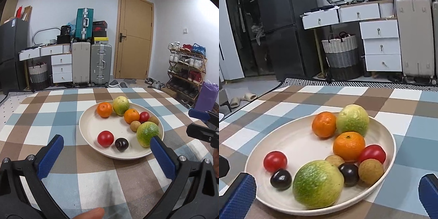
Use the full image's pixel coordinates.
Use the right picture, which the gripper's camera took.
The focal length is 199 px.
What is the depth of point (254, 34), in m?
2.368
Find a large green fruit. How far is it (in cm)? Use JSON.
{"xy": [318, 184], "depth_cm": 17.3}
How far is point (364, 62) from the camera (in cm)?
192.1
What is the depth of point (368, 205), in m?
0.194
